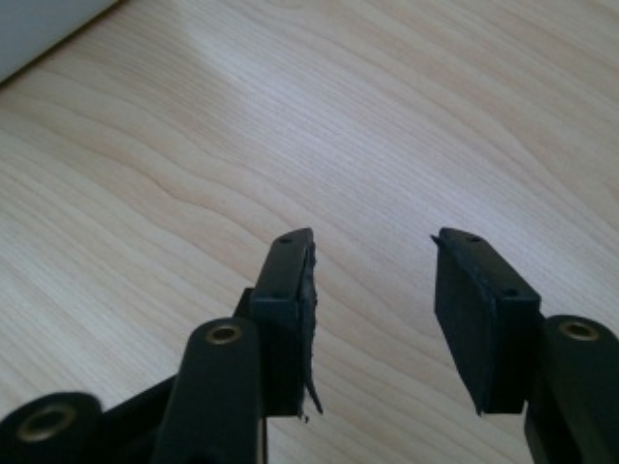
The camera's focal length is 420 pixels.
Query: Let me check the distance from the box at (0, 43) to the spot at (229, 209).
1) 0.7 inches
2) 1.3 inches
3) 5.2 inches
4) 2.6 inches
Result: 3
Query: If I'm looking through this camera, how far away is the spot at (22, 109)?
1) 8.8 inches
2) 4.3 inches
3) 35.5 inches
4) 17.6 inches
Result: 1
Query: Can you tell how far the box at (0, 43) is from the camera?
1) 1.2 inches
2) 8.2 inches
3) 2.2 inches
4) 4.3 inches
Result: 2
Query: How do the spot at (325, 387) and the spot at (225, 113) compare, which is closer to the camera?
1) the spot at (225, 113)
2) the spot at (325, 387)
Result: 2
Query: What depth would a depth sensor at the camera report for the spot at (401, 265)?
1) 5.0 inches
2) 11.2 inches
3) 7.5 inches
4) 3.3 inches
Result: 3
